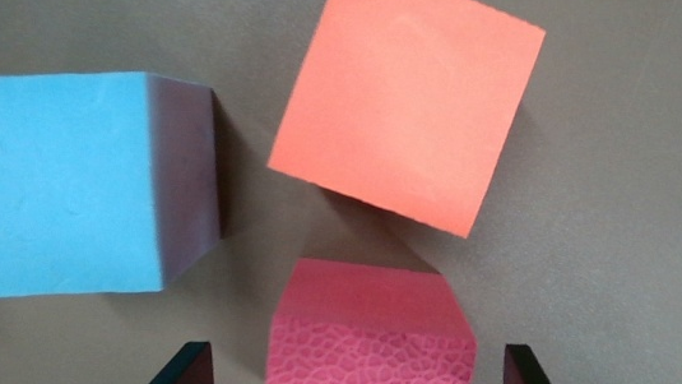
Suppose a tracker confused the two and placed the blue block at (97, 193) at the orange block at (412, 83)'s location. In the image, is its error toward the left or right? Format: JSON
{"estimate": "right"}

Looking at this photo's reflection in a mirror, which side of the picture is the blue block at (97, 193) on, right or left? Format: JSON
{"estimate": "right"}

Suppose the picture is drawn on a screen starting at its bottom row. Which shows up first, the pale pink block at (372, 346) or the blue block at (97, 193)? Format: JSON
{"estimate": "the pale pink block"}

